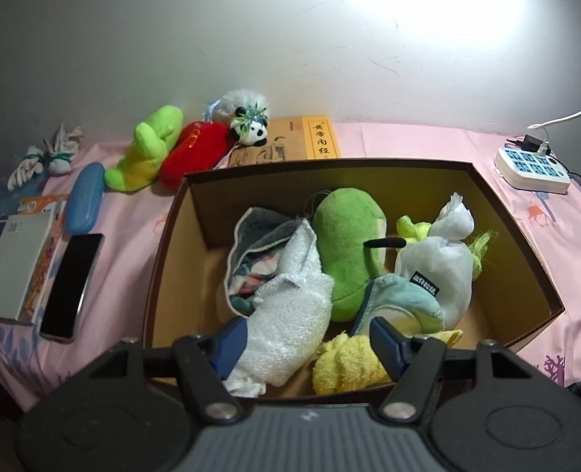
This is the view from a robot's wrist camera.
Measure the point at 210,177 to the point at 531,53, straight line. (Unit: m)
0.696 metres
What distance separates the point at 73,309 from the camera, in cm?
31.6 centimetres
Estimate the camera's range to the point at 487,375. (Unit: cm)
6.2 centimetres
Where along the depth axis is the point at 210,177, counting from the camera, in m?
0.297 metres
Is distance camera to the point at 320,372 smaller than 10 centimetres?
No
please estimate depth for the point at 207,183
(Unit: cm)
30.1 centimetres
